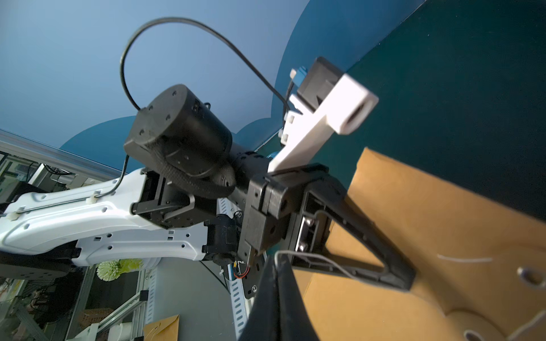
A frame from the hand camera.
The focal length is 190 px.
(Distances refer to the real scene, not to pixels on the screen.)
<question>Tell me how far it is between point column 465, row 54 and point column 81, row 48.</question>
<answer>79.7 cm</answer>
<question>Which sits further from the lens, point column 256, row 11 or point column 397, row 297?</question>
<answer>point column 256, row 11</answer>
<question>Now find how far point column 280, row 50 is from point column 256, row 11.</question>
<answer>10.3 cm</answer>
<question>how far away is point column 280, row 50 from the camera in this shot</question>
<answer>51.9 cm</answer>
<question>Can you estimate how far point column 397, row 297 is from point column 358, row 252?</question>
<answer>3.0 cm</answer>
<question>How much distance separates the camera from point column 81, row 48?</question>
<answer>39.5 cm</answer>
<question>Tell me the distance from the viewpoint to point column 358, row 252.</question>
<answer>13.1 cm</answer>
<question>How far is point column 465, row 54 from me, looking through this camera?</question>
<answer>39.6 cm</answer>
